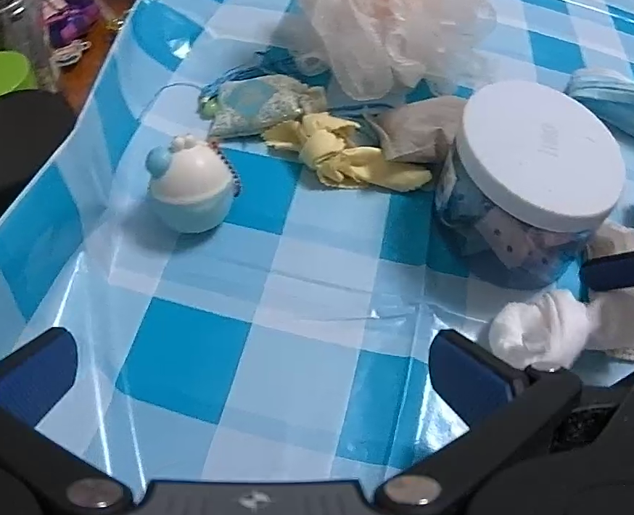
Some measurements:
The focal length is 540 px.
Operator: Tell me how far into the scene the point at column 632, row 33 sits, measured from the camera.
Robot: 48.1 cm or so.
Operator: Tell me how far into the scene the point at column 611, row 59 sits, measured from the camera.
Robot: 44.4 cm or so.
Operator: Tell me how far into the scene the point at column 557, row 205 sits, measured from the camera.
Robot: 24.5 cm or so.
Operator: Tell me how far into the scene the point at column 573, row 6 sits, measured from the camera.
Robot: 49.3 cm or so.
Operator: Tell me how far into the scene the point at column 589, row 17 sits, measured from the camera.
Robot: 48.4 cm or so.
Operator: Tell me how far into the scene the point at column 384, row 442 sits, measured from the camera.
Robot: 24.9 cm or so.
